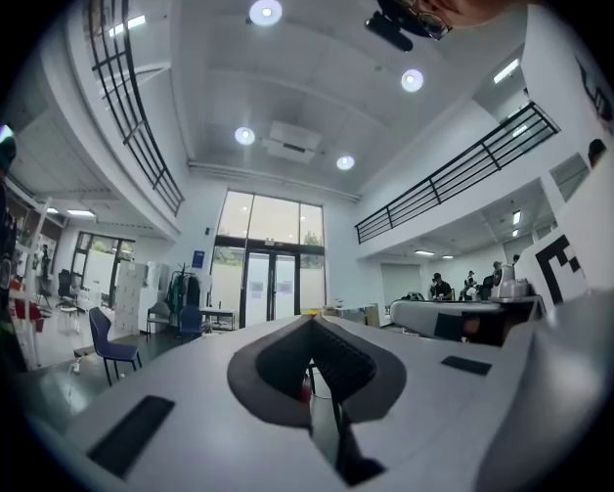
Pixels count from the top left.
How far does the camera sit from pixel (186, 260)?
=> Roughly 3.297 m
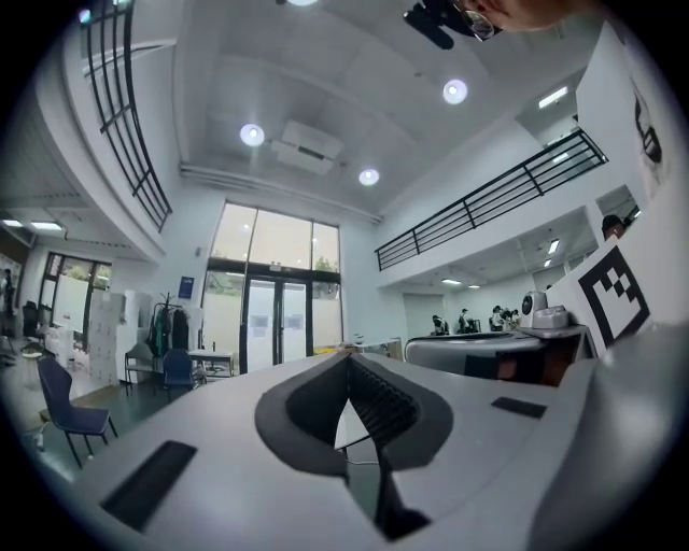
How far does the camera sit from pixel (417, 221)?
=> Roughly 4.295 m
